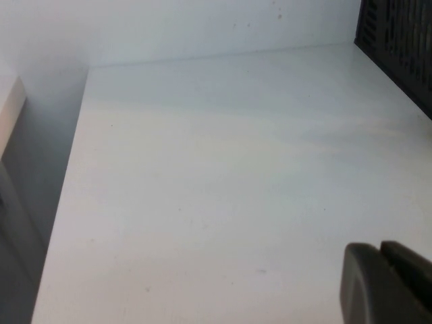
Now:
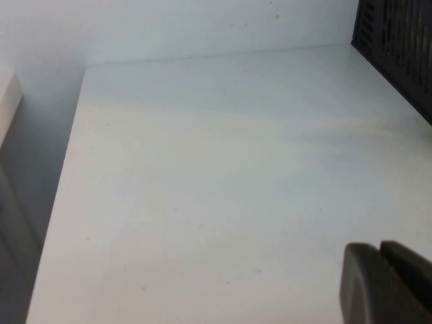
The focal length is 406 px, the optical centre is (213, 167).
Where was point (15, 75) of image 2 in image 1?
[19, 76]
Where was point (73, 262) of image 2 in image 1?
[78, 263]
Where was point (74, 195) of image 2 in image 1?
[78, 196]
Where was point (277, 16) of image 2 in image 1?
[280, 15]
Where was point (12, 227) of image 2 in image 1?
[17, 227]
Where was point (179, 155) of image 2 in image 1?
[182, 156]
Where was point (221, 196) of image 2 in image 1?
[223, 196]
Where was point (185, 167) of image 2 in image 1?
[188, 168]
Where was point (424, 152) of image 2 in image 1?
[428, 151]
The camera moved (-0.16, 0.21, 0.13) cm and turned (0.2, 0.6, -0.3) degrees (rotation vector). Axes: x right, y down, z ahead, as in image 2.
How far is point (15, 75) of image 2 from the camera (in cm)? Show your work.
Same point in image 1: (19, 76)
Lens distortion: small
Corrected for the turn = (19, 76) rotated by (-0.2, -0.6, 0.3) degrees = (14, 76)
Shift in x = 14 - 15 = -1 px, too small to triangulate
Estimated depth ≈ 56.0 cm
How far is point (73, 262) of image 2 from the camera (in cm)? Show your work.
Same point in image 1: (78, 263)
Lens distortion: small
Corrected for the turn = (78, 263) rotated by (-0.2, -0.6, 0.3) degrees = (73, 264)
Shift in y = 264 - 262 = 2 px, too small to triangulate
Estimated depth ≈ 31.2 cm
